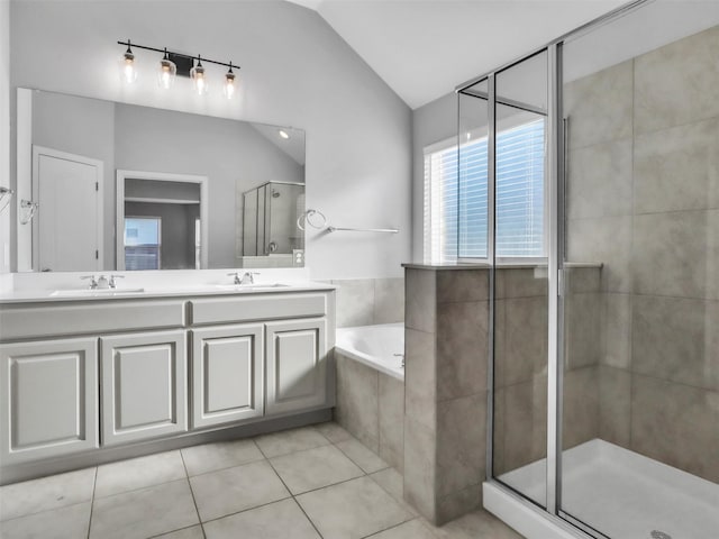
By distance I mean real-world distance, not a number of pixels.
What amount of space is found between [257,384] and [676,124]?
87.8 inches

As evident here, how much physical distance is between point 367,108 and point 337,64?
15.8 inches

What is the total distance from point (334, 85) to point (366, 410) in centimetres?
242

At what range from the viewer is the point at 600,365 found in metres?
1.51

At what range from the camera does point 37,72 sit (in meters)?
2.48

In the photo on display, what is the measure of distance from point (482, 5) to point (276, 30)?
4.69 feet

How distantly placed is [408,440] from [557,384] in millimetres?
647

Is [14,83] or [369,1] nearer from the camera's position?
[14,83]

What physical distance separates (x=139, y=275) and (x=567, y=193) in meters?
2.39

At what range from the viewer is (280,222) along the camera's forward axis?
10.4 ft

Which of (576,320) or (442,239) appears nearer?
(576,320)

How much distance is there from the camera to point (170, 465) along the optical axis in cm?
221

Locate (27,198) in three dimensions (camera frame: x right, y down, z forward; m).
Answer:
(-1.81, -0.39, 2.41)

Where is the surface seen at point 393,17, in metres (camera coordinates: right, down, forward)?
(0.24, -1.73, 3.04)

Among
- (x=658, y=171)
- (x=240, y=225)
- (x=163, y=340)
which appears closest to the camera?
(x=658, y=171)

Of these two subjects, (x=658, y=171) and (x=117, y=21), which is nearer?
(x=658, y=171)

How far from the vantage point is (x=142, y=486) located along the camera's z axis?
2.01m

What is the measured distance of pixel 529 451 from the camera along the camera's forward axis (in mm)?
1672

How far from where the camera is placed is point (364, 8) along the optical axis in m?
3.10

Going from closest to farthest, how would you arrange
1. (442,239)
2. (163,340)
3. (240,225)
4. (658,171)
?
1. (658,171)
2. (163,340)
3. (240,225)
4. (442,239)

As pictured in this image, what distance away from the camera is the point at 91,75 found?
262 centimetres

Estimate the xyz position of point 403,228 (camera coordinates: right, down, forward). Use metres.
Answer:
(0.38, -0.35, 3.81)

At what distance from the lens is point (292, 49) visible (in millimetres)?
3225
